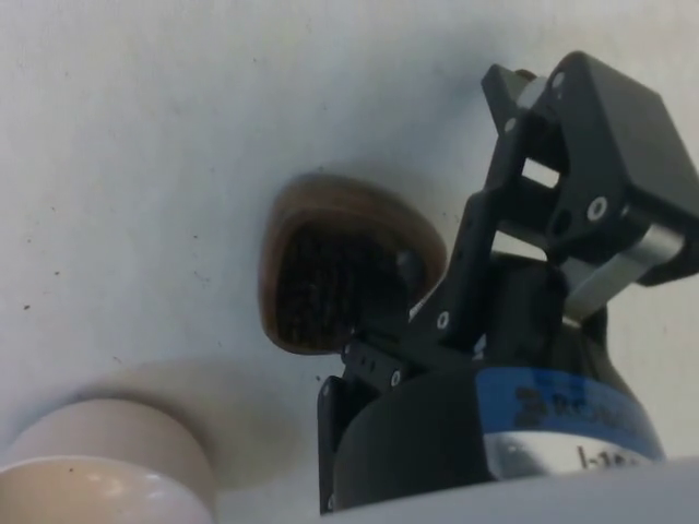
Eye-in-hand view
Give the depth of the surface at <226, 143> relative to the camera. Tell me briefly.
Roughly 10.3 inches from the viewpoint.

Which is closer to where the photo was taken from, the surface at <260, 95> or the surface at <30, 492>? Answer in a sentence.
That would be the surface at <260, 95>.

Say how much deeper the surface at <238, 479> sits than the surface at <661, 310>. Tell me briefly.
3.5 inches.

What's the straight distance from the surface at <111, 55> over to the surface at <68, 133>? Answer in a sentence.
That's roughly 1.5 inches.

